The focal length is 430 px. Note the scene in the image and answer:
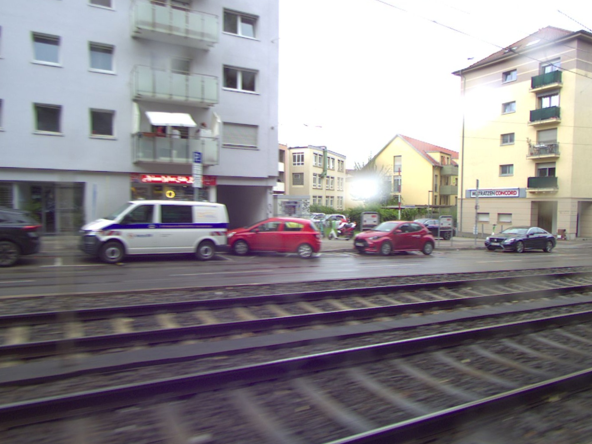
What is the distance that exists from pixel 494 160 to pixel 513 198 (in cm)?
395

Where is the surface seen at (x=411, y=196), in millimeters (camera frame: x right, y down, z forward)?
(16197, -3507, 60712)

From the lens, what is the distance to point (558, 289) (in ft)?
33.2

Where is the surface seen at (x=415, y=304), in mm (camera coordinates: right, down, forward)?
(2122, 1406, 7653)

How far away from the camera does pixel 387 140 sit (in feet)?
205

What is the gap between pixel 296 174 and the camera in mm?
66408

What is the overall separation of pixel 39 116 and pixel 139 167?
438 cm

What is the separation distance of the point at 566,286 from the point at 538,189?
30984 mm

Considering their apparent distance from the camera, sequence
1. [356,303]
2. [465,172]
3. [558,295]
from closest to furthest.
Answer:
1. [356,303]
2. [558,295]
3. [465,172]

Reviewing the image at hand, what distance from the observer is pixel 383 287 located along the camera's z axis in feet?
30.6

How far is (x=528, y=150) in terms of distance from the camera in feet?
123

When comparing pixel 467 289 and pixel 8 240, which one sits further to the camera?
pixel 8 240

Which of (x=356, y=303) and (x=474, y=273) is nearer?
(x=356, y=303)

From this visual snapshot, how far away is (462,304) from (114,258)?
395 inches

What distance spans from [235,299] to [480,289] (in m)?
6.12

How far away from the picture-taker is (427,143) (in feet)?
226

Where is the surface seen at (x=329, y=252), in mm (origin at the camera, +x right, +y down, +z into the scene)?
(1448, 1262, 18749)

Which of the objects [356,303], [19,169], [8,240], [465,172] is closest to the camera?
[356,303]

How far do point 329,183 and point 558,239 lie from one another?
42.3 meters

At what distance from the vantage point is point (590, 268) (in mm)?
13842

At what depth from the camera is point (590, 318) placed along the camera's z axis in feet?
23.8

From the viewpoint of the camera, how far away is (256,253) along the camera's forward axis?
17005 mm

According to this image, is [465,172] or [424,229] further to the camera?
[465,172]
